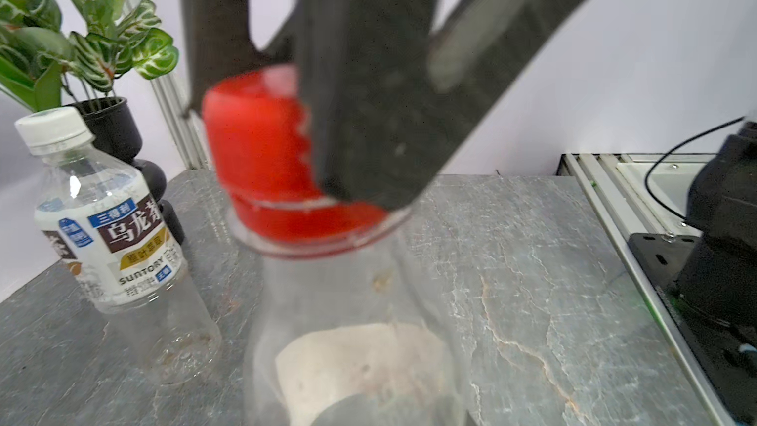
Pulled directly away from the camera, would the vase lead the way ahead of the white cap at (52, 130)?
Yes.
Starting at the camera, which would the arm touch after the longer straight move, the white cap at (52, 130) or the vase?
The vase.
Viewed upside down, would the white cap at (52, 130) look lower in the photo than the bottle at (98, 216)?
Yes.
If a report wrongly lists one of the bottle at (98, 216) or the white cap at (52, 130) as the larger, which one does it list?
The white cap.
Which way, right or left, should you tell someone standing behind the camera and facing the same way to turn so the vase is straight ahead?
Left.
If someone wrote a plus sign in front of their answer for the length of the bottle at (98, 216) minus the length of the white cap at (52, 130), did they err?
No.
